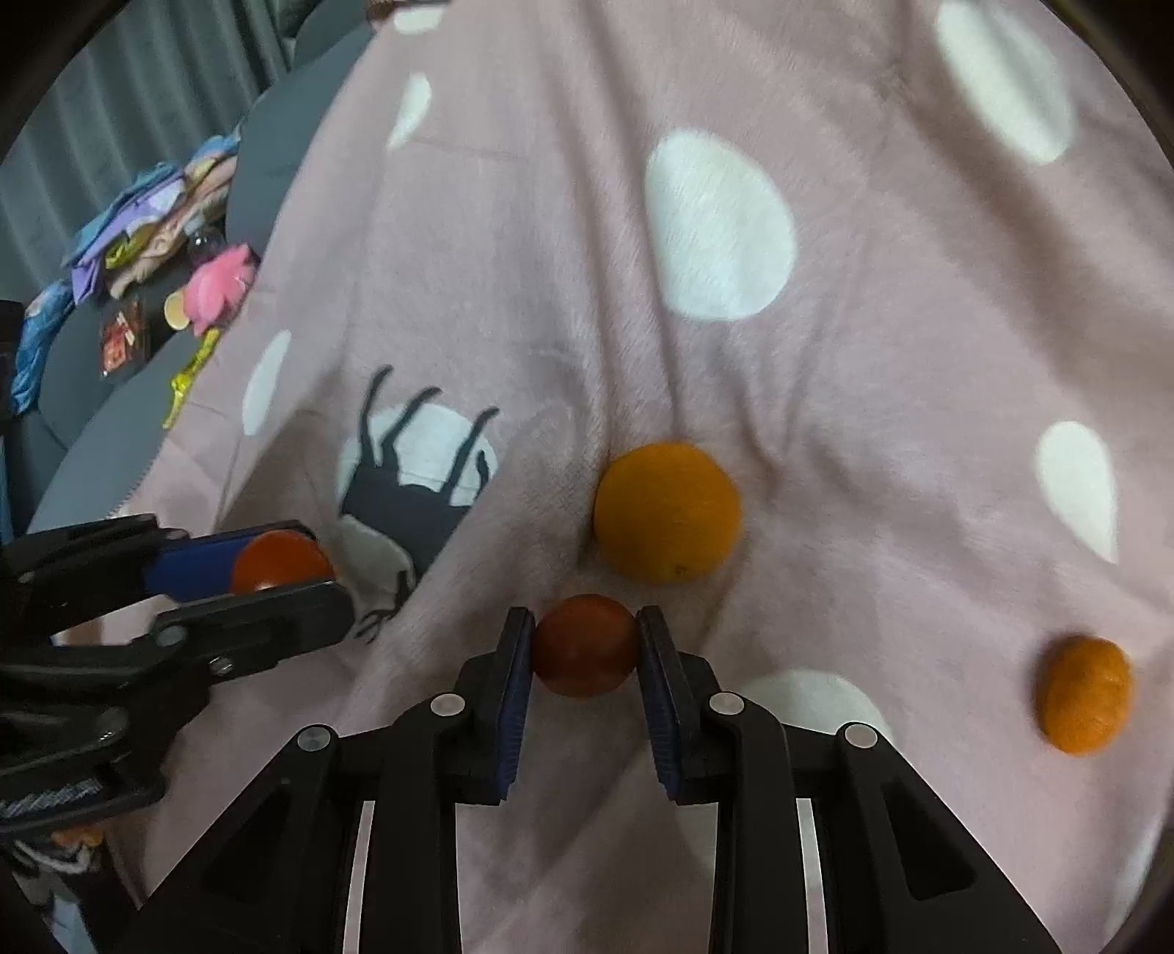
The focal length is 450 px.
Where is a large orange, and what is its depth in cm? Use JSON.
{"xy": [666, 505], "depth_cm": 12.4}
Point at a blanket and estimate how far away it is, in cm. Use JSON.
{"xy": [858, 249], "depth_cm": 12.2}
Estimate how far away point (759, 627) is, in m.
0.133
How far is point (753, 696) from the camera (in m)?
0.121
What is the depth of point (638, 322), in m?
0.143
